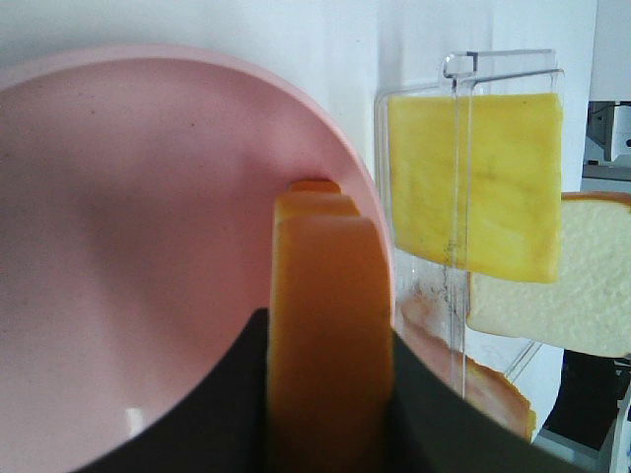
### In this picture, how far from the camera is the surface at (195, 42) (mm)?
162mm

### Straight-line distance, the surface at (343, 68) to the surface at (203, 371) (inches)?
5.5in

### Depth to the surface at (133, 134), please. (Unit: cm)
14.1cm

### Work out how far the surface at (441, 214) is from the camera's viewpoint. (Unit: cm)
23.0cm

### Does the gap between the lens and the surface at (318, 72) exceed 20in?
no

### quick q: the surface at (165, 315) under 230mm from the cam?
yes

